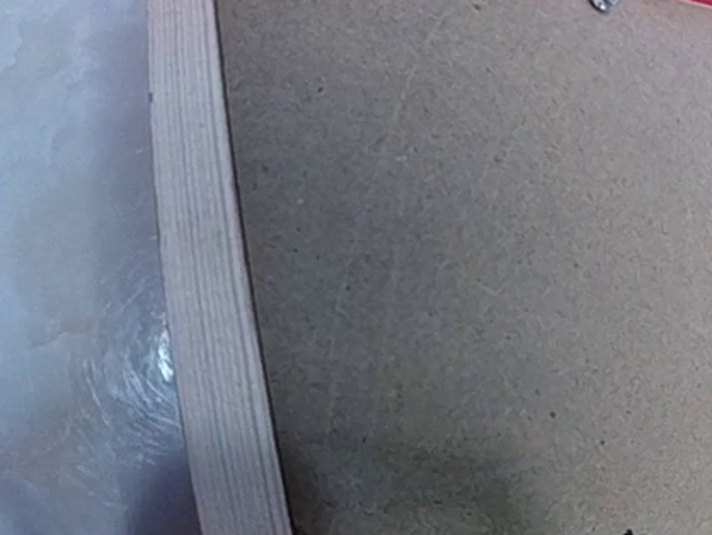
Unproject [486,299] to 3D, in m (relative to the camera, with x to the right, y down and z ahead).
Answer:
(0.027, 0.007, 0.124)

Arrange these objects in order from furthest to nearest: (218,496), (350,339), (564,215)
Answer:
(564,215)
(350,339)
(218,496)

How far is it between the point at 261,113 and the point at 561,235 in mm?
72

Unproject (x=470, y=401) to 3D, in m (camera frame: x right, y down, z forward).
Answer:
(0.023, 0.027, 0.117)

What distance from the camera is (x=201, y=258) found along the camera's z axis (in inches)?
4.09

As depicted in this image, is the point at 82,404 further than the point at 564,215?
No

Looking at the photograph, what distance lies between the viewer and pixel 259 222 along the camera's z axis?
116 mm

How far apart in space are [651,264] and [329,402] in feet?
0.29

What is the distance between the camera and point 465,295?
0.12 m

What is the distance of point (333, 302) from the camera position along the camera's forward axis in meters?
0.12

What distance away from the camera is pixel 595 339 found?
0.13 meters

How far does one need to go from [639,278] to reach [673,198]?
1.16 inches

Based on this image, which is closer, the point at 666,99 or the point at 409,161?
the point at 409,161

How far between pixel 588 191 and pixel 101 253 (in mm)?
113

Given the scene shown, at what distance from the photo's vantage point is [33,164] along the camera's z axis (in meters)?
0.12

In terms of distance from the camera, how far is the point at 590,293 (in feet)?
0.43

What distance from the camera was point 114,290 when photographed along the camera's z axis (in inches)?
4.62

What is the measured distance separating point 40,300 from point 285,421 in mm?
57

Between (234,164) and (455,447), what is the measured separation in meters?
0.07

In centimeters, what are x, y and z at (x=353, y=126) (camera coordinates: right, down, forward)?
(-0.1, -3.0, 12.8)

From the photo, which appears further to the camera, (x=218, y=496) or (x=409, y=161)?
(x=409, y=161)

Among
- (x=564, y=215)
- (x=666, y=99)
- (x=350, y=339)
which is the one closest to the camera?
(x=350, y=339)

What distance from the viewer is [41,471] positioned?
0.337 feet
